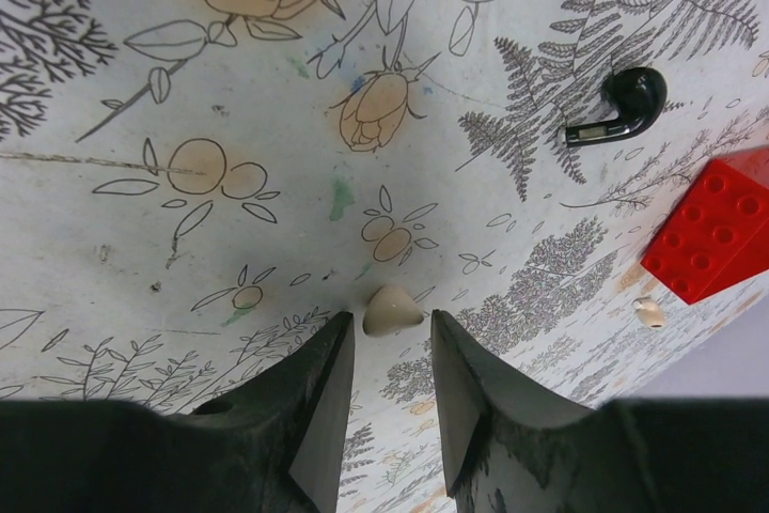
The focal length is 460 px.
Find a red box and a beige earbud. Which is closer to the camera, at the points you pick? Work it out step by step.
Red box: pixel (764, 195), depth ≈ 18.7 cm
Beige earbud: pixel (393, 314), depth ≈ 14.7 cm
Comparison: 14.7 < 18.7
Closer: beige earbud
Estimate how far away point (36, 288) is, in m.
0.091
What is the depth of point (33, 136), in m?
0.073
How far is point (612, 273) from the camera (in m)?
0.239
